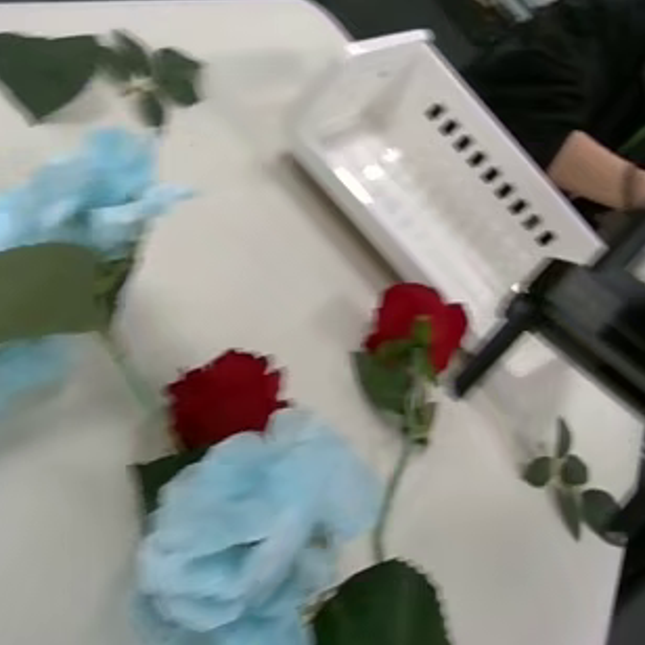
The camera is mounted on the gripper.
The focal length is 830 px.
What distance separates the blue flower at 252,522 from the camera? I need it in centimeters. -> The depth is 39.6 cm.
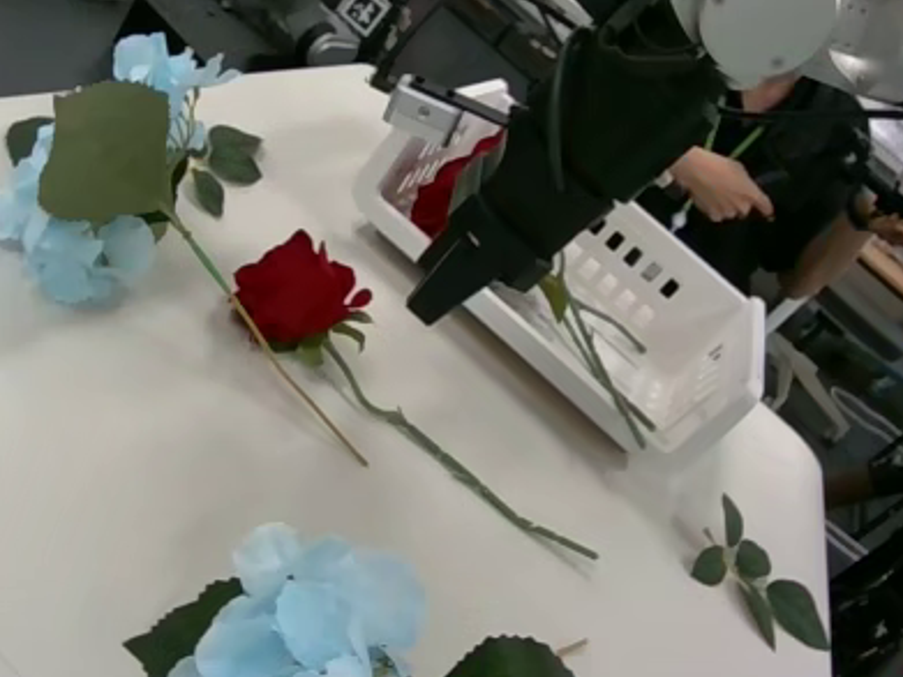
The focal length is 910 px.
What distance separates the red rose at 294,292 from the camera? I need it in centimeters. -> The depth is 57.4 cm.
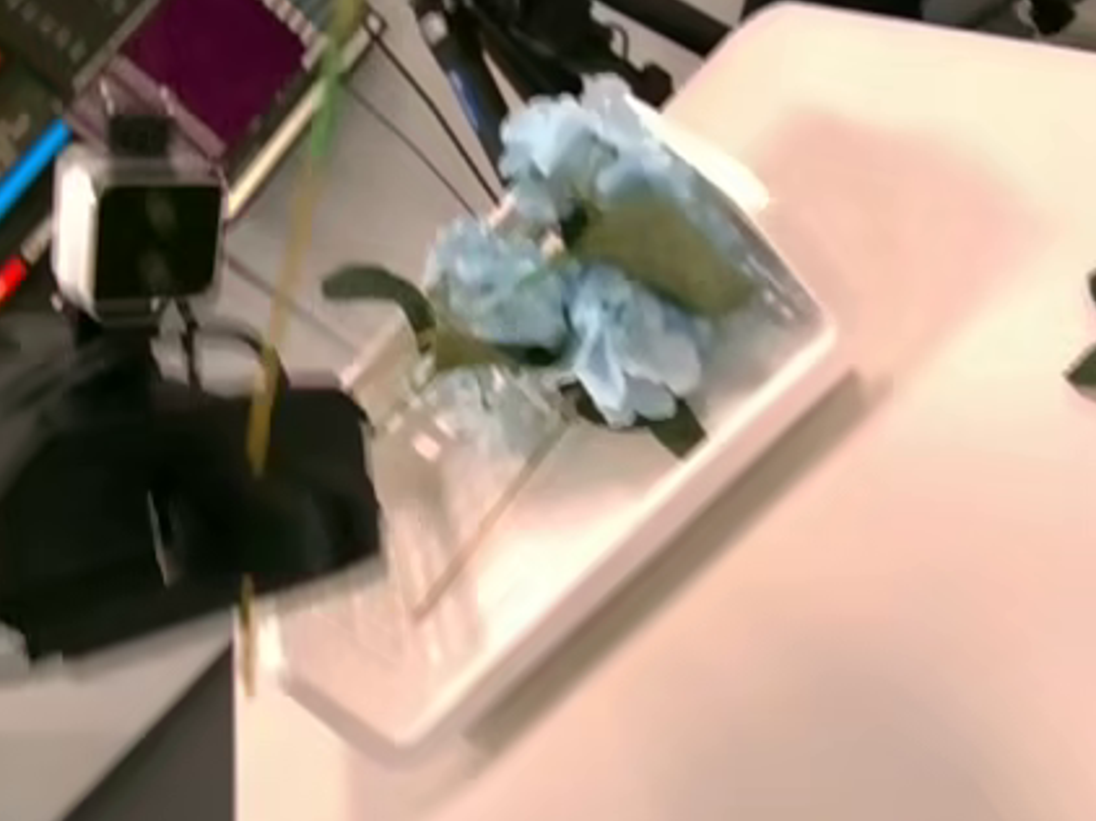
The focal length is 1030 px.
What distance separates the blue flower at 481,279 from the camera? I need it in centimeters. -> The depth is 61.9 cm.
